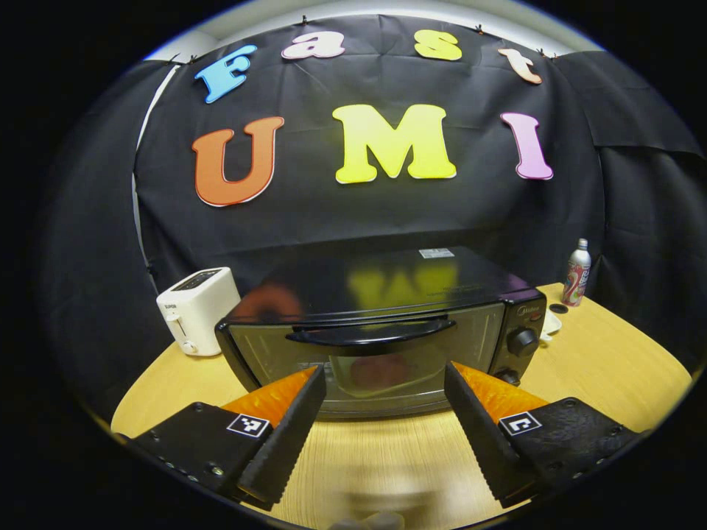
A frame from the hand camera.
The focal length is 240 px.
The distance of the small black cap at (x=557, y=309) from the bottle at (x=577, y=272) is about 11.4 centimetres.
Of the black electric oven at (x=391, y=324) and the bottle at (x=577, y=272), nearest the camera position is the black electric oven.
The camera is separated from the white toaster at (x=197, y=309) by 37.6 centimetres.
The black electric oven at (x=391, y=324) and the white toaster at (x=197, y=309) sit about 39.1 centimetres from each other.
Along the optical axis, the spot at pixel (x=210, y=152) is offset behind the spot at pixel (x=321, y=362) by 36.0 centimetres.
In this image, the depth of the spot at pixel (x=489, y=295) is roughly 18.6 centimetres.
